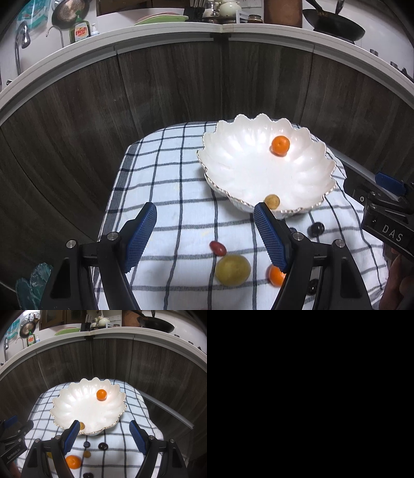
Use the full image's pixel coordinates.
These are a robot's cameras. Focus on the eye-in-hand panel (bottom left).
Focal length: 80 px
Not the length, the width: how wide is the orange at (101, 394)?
4.6 centimeters
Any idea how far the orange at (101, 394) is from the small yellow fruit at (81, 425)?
15.0 centimeters
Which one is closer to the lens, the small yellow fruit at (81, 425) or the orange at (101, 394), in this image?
the small yellow fruit
